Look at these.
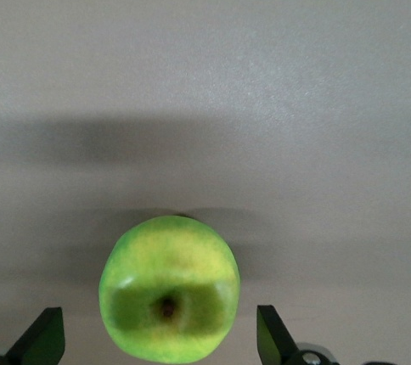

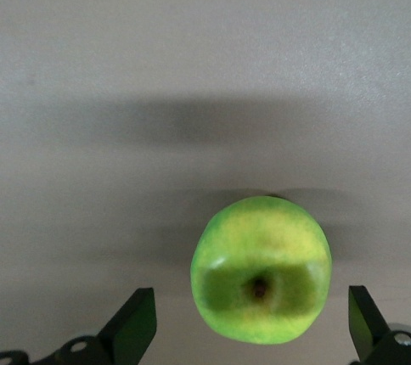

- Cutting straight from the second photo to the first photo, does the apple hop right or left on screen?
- Left
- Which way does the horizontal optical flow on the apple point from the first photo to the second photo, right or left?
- Right
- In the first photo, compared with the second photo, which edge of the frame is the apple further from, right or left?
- Right
